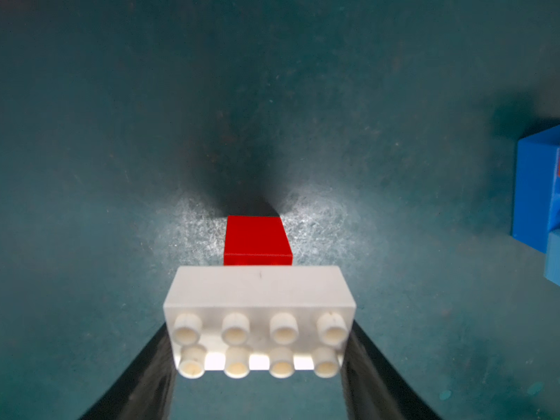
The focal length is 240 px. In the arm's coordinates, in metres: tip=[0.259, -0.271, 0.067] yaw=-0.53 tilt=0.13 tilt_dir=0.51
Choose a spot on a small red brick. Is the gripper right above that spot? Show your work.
Small red brick: pixel (256, 239)
Going straight down, the gripper lands at: (256, 338)
Error right in the image ≈ 0.001 m
Error up in the image ≈ 0.025 m
Image right, in the arm's axes = (cos(yaw), sin(yaw)) = (cos(-0.53), sin(-0.53)) = (0.863, -0.506)
Image up, in the arm's axes = (-sin(yaw), cos(yaw)) = (0.506, 0.863)
Move = error right × image right + error up × image up = 0.001 × (0.863, -0.506) + 0.025 × (0.506, 0.863) = (0.014, 0.021) m
New position = tip + move = (0.259, -0.271) + (0.014, 0.021) = (0.273, -0.250) m
Distance to move = √(0.014² + 0.021²) = 0.025 m
Lined up (within 0.02 m)? 0.025 ≥ 0.02, so no
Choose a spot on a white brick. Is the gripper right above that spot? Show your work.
White brick: pixel (259, 290)
Going straight down, the gripper lands at: (256, 338)
Error right in the image ≈ 0.000 m
Error up in the image ≈ 0.027 m
Image right, in the arm's axes = (cos(yaw), sin(yaw)) = (cos(-0.53), sin(-0.53)) = (0.863, -0.506)
Image up, in the arm's axes = (-sin(yaw), cos(yaw)) = (0.506, 0.863)
Move = error right × image right + error up × image up = 0.000 × (0.863, -0.506) + 0.027 × (0.506, 0.863) = (0.014, 0.023) m
New position = tip + move = (0.259, -0.271) + (0.014, 0.023) = (0.273, -0.248) m
Distance to move = √(0.014² + 0.023²) = 0.027 m
Lined up (within 0.02 m)? 0.027 ≥ 0.02, so no
